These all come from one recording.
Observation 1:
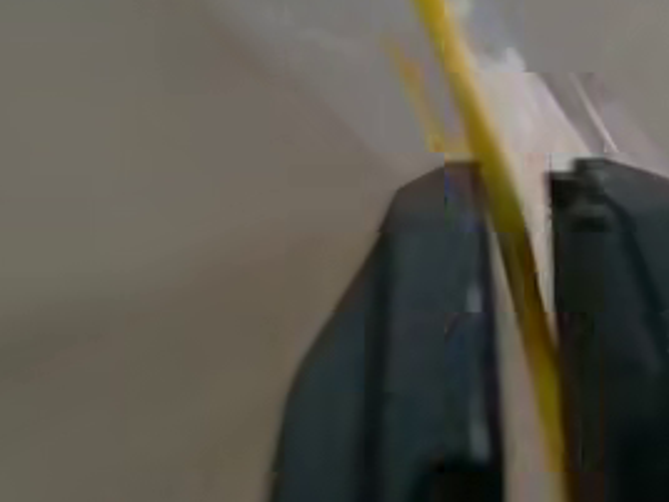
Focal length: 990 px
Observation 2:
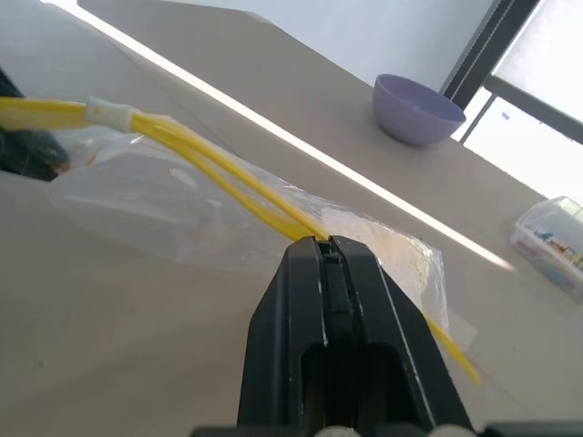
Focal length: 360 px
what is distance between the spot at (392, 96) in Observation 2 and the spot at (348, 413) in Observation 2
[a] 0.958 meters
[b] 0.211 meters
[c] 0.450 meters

[c]

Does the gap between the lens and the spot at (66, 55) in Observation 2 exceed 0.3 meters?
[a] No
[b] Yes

[b]

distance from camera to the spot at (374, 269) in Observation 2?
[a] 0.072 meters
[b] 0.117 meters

[a]

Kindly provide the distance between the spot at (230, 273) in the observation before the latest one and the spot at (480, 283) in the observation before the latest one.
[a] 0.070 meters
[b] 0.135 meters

[b]

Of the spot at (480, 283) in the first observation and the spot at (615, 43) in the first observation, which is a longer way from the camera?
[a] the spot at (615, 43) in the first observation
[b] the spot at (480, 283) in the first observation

[a]

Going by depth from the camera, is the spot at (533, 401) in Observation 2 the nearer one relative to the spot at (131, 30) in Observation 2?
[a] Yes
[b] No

[a]

